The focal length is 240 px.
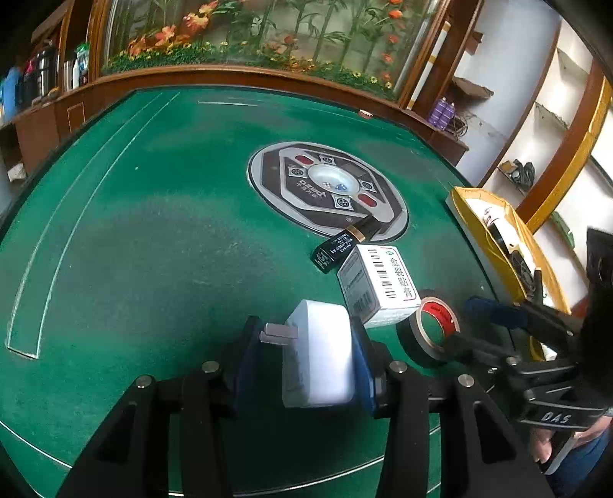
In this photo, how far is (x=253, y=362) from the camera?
9.1 centimetres

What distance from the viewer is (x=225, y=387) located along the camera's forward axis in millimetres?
70

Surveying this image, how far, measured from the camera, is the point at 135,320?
0.360 ft

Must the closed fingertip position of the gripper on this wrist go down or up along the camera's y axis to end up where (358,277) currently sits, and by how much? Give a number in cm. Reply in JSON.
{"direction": "up", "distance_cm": 2.3}

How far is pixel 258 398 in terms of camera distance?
106mm

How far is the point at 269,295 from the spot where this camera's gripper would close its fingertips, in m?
0.030

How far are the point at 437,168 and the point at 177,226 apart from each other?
0.526 meters

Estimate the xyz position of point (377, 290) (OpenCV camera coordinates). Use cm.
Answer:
(4.1, 1.8, 12.6)

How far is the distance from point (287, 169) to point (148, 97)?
40.8 centimetres

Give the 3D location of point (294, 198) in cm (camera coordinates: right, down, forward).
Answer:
(-0.9, -5.6, 21.6)

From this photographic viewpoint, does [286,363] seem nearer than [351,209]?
Yes

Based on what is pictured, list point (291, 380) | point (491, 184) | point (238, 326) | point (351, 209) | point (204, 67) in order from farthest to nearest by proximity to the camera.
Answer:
1. point (491, 184)
2. point (204, 67)
3. point (351, 209)
4. point (238, 326)
5. point (291, 380)

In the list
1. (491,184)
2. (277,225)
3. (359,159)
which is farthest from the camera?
(491,184)

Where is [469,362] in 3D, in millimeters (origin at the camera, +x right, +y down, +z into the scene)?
(101, 63, 107)

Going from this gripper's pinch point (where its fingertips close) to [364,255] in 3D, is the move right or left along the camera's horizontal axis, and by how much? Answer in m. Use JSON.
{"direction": "right", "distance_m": 0.037}

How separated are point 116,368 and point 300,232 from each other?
0.538 ft

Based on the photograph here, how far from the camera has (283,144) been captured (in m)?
0.286

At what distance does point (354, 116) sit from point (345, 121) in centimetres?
8.7

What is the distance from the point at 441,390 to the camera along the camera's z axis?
6.6cm

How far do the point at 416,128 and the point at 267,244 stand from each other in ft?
4.904

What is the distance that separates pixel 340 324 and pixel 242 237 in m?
0.103

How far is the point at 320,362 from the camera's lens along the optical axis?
0.089m

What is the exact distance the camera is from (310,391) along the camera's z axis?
0.272 feet

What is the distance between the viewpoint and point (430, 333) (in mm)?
159

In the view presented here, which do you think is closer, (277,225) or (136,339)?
(136,339)

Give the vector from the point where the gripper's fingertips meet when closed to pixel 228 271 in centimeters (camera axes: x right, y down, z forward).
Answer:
(-4.9, -2.7, 1.9)
